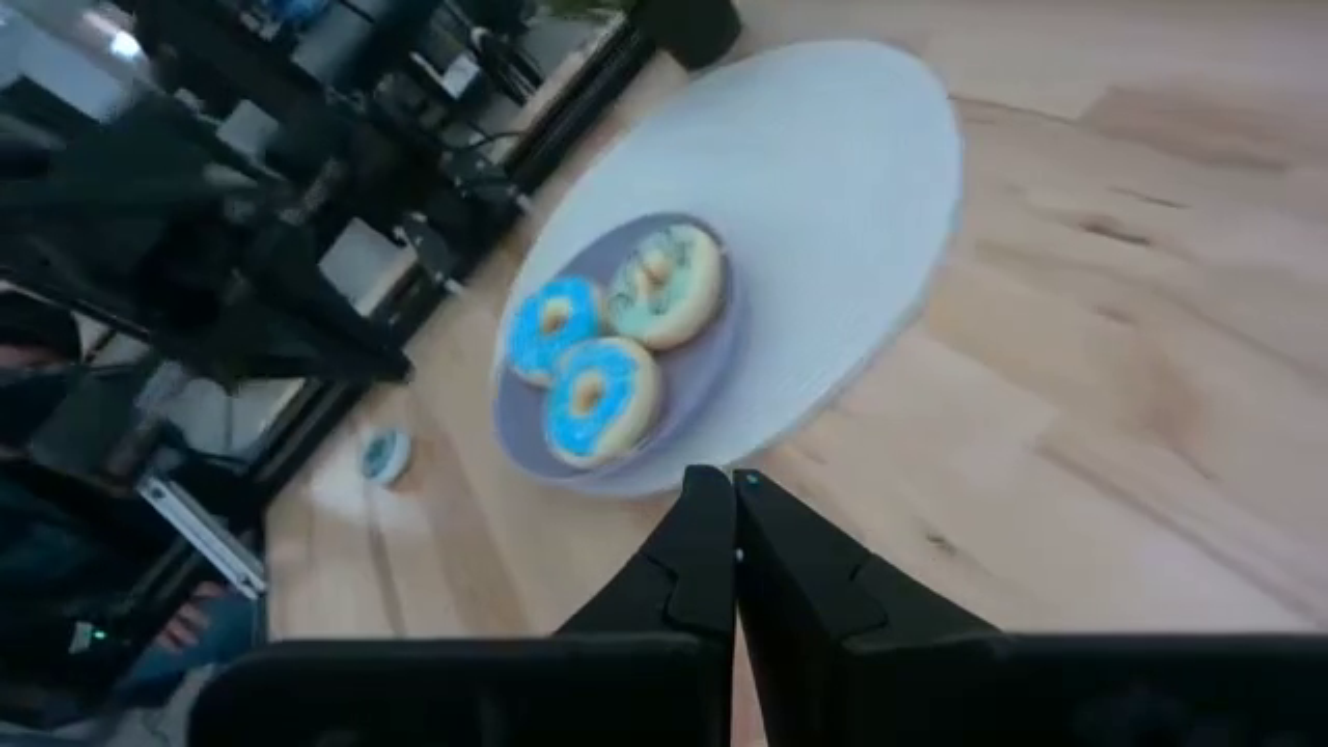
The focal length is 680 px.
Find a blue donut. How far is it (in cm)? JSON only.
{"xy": [561, 314], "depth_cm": 46.3}
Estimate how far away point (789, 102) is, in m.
0.48
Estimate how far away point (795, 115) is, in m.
0.47
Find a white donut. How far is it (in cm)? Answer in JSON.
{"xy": [667, 289], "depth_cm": 40.5}
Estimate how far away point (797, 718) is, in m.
0.07
